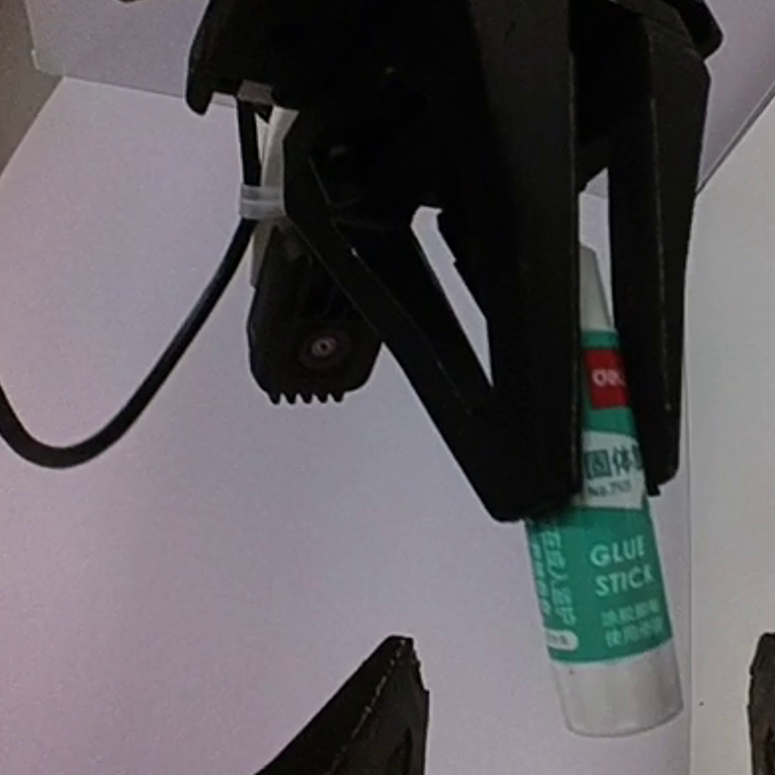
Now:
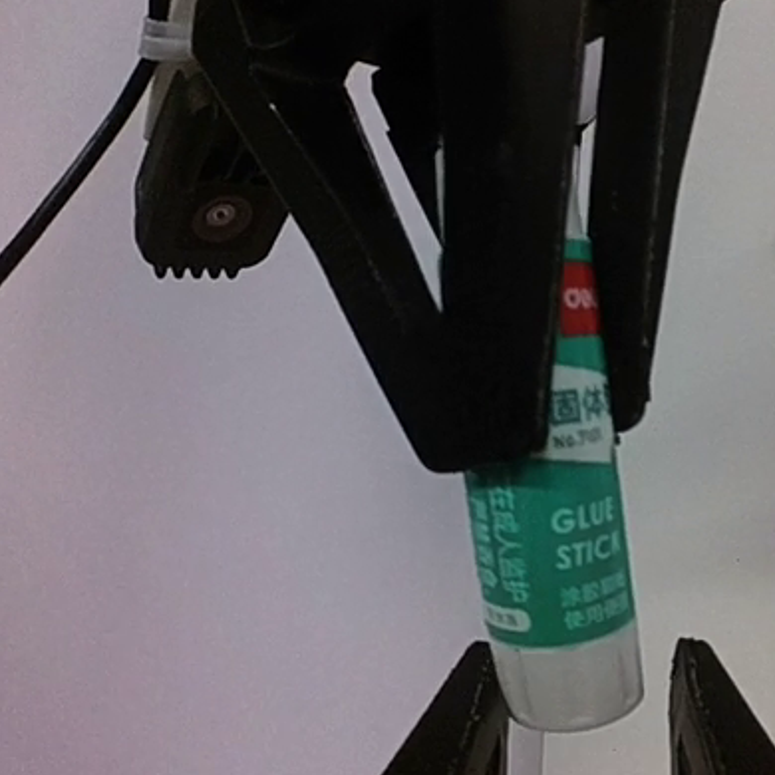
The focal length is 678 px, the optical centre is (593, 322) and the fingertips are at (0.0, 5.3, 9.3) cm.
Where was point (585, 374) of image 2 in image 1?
[615, 438]
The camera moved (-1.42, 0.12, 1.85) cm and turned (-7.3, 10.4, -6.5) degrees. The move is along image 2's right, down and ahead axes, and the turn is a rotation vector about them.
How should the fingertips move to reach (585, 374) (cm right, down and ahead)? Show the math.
In image 1: (615, 438)
Lens distortion: small
Corrected for the turn = (615, 438) rotated by (7.3, -10.4, 6.5) degrees = (483, 346)
Disparity in x = 483 - 585 = -102 px
Pixels from centre = 483 - 593 = -110 px
Depth = (focal length × move right - pixels from centre × move ahead) / disparity = (678 × (-1.42) - (-110) × 1.85) / (-102) = (-962.76 - (-203.5)) / (-102) = -759.26 / (-102) = 7.4 cm
Right of the camera = (x - centre x) × depth / focal length = (585 - 593) × 7.4 / 678 = -0.1 cm
Down from the camera = (y - centre y) × depth / focal length = (374 - 322) × 7.4 / 678 = 0.6 cm
From the fingertips = (right, down, depth) - fingertips = (-0.1, 0.6, 7.4) - (0.0, 5.3, 9.3) = (-0.1, -4.7, -1.9) cm
Is that point where the fingertips would close? no
